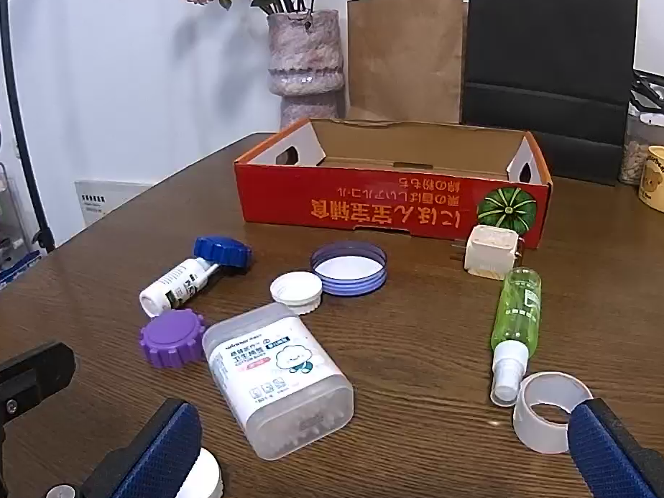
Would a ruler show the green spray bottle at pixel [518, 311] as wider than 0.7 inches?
yes
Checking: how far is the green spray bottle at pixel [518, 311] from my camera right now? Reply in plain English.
It's 11.6 inches away.
